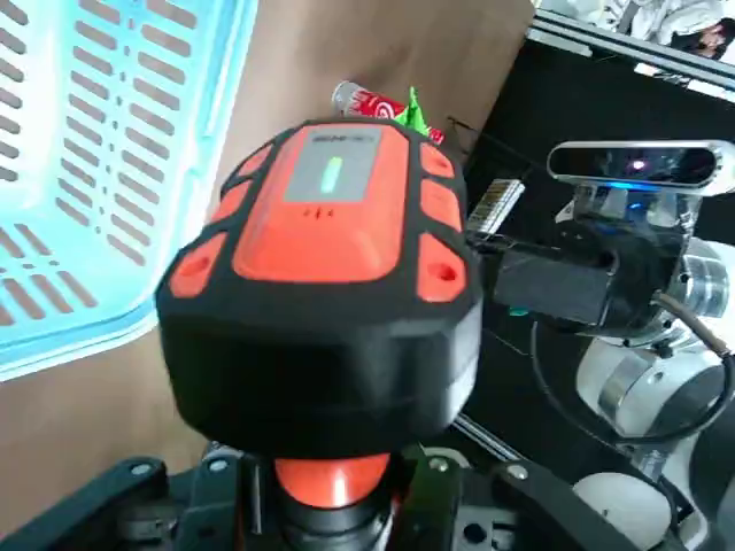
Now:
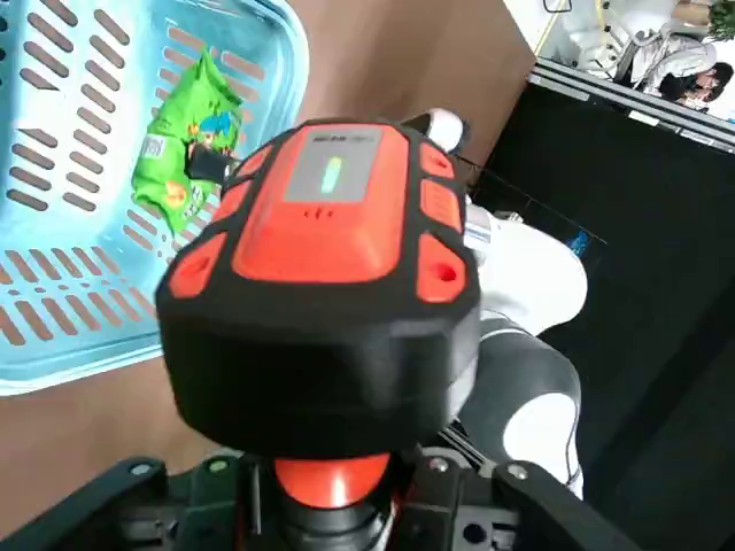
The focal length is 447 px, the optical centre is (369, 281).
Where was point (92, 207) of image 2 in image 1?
[13, 176]
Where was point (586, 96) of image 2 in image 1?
[591, 52]
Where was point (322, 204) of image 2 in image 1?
moved
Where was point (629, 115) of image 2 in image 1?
[636, 69]
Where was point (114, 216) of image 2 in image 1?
[42, 186]
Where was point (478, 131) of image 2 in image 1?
[474, 93]
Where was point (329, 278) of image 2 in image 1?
moved
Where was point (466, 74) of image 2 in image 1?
[460, 25]
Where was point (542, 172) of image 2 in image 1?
[544, 136]
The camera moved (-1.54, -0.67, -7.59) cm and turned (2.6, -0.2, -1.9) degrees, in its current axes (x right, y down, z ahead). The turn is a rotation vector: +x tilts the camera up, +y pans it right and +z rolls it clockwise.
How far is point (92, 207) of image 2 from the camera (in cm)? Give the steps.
Match in image 1: (13, 176)
Lens distortion: small
With the camera's turn undone = (13, 176) rotated by (-2.6, 0.2, 1.9) degrees = (22, 186)
Parallax in x = 22 − 92 = -70 px
Pixels from centre = 22 − 369 = -347 px
Depth = (focal length × move right − pixels from centre × move ahead) ÷ parallax = (447 × (-1.54) − (-347) × (-7.59)) ÷ (-70) = (-688.38 − 2633.73) ÷ (-70) = -3322.11 ÷ (-70) = 47.5 cm
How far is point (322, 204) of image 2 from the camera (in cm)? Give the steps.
Match in image 1: it moved, so can't triangulate
Estimated depth ≈ 9.0 cm
